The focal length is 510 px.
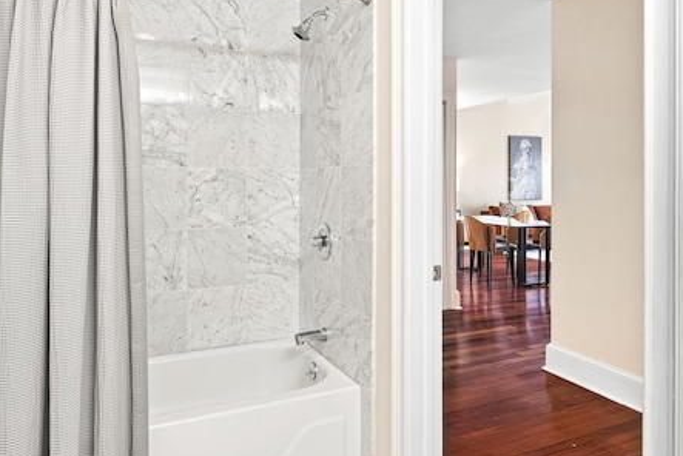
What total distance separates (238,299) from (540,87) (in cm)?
531

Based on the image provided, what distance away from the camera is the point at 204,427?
5.92ft

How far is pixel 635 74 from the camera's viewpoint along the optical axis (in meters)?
2.75

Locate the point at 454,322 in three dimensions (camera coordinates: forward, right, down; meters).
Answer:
(4.64, 1.02, 0.86)

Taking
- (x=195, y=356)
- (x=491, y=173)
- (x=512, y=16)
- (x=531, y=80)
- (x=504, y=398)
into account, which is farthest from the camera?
(x=491, y=173)

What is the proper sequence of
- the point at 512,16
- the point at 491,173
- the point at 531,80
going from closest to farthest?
the point at 512,16
the point at 531,80
the point at 491,173

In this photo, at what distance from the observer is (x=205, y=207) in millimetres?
2552

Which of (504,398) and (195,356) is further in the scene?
(504,398)

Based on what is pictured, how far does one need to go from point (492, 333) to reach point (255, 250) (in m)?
2.44

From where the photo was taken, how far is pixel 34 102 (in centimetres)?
156

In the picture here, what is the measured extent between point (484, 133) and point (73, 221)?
8.07 m

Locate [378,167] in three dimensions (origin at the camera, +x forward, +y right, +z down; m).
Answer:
(1.98, 0.14, -0.23)

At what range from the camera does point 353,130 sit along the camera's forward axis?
84.8 inches

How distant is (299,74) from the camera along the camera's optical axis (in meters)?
2.73

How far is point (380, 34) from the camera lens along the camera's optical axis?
1.97m

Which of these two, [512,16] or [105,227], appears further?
[512,16]

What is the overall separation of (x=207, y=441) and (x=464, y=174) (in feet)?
25.2

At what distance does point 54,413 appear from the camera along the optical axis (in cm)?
154

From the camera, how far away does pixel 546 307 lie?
518 centimetres

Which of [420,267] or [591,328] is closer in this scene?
[420,267]

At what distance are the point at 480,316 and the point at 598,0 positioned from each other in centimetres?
284

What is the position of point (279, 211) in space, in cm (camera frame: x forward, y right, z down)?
(273, -33, -9)

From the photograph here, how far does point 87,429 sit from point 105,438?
9 centimetres
